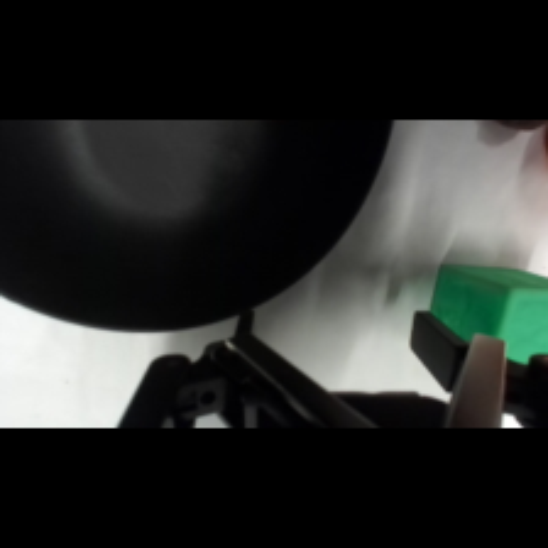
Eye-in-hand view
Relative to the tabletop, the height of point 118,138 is 0 inches.
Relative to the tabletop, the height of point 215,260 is 1 inch.
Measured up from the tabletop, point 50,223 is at 1 inch.
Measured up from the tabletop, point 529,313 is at 2 inches.
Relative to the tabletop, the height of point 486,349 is 4 inches.
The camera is 7 inches above the tabletop.
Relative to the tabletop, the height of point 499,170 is 0 inches.
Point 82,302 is 2 inches above the tabletop.
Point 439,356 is 3 inches above the tabletop.
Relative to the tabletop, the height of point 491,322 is 2 inches.
